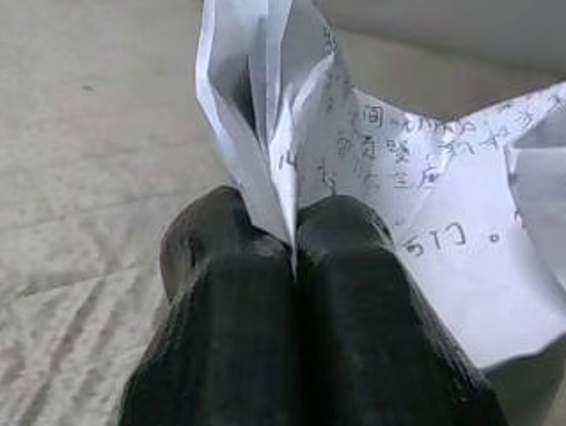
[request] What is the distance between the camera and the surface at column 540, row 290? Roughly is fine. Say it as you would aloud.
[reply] twelve centimetres
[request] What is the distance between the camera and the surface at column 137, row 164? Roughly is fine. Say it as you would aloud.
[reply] eighty centimetres
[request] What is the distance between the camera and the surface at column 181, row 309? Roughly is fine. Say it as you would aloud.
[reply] seven centimetres
